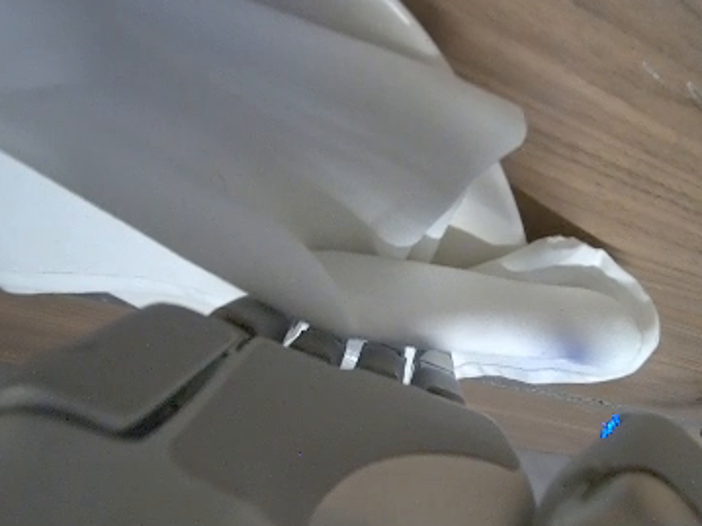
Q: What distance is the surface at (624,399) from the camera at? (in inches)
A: The camera is 14.7in from the surface at (624,399).
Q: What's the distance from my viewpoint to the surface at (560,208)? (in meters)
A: 0.159m, roughly.
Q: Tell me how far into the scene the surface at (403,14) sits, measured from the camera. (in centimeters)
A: Depth: 9.8cm.
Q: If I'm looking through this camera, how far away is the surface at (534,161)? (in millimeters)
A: That's 139mm.
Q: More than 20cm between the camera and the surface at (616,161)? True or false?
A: False.
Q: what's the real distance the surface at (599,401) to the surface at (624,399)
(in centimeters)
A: My estimate is 2.3cm.
